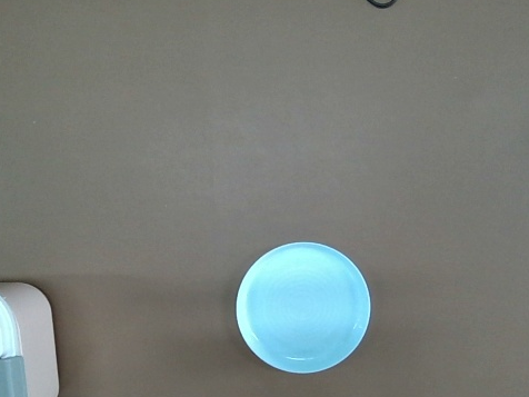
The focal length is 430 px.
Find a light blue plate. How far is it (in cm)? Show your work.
Pixel: (303, 306)
Edge pixels: (256, 354), (349, 260)
Apparent size = sqrt((349 - 256)^2 + (354 - 260)^2) = 132 px
Real size ≈ 18.4 cm
Distance = focal length * real size / apparent size = 430 * 18.4 / 132 = 59.9 cm
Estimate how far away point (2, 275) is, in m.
0.615
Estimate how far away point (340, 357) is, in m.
0.603
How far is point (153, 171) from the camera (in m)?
0.597
